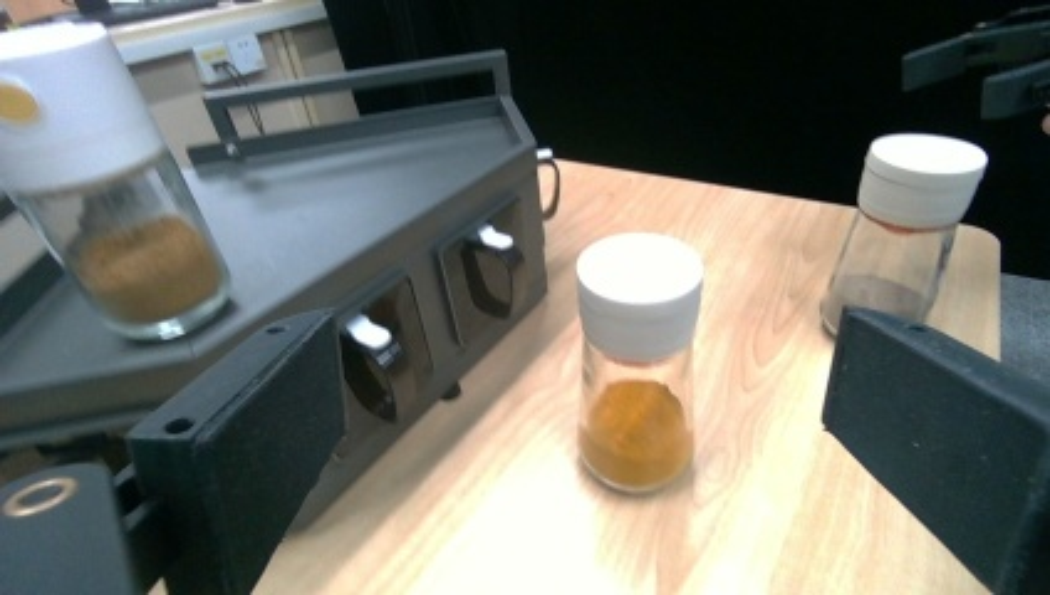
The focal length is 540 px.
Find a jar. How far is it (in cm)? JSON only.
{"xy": [640, 268], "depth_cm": 26.5}
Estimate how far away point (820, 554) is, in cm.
29.7
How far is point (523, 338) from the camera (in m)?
0.47
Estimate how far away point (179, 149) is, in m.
1.45
